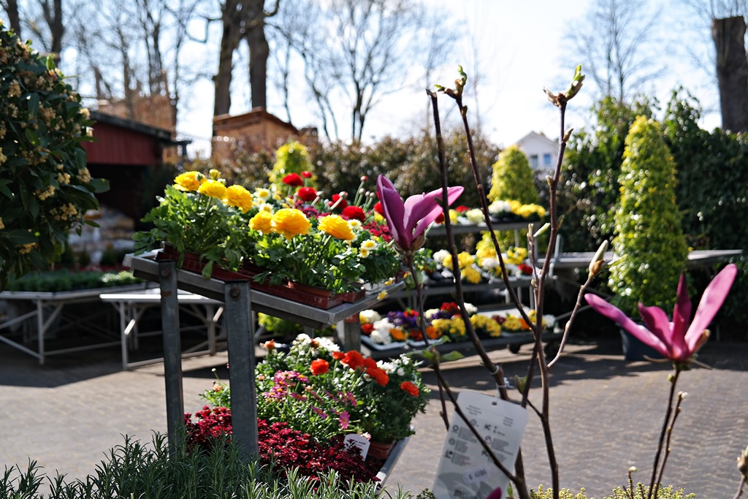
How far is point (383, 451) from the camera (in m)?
3.469
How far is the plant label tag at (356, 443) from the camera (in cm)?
327.9
